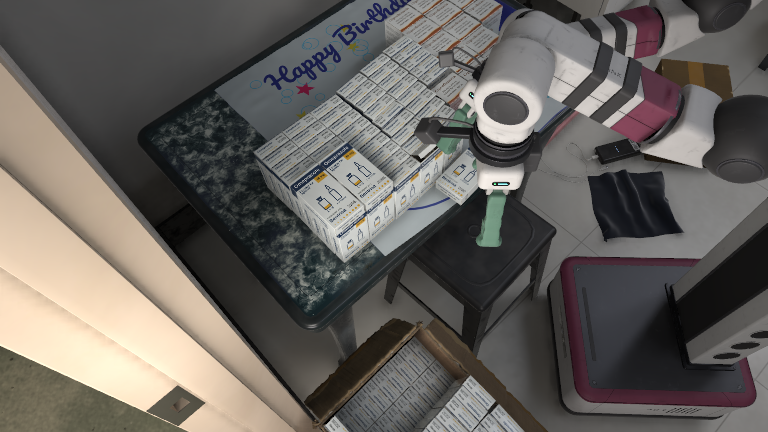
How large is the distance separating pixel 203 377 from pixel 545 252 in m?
1.034

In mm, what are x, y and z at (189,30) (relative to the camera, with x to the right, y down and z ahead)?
(-474, -452, 1357)

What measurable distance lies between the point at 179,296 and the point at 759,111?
0.560 m

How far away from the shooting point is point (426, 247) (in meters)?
1.328

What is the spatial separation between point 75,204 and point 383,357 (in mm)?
808

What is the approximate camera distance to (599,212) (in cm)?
184.0

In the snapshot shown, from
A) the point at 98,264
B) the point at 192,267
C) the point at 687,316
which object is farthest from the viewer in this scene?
the point at 192,267

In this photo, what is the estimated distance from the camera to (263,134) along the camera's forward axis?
117.3 cm

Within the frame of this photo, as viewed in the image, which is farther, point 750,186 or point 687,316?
point 750,186

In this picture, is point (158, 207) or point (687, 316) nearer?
point (687, 316)

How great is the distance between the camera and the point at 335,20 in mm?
1336

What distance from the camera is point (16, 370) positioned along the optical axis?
1657 millimetres

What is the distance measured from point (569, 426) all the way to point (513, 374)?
0.196 metres

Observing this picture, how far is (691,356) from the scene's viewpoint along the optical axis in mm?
1333

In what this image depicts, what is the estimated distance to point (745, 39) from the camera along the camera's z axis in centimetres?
220.4

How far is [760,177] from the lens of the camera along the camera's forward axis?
53.9 centimetres

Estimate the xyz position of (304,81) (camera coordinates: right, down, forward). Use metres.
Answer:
(-0.177, -0.300, 1.243)

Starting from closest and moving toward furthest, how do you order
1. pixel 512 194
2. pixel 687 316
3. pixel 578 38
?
pixel 578 38
pixel 687 316
pixel 512 194

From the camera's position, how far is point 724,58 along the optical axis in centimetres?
215.9

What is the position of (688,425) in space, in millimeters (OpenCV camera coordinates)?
(827, 569, 1512)

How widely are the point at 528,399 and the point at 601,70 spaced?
4.039ft

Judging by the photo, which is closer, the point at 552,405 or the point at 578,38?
the point at 578,38

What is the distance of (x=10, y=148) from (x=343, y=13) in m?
1.158
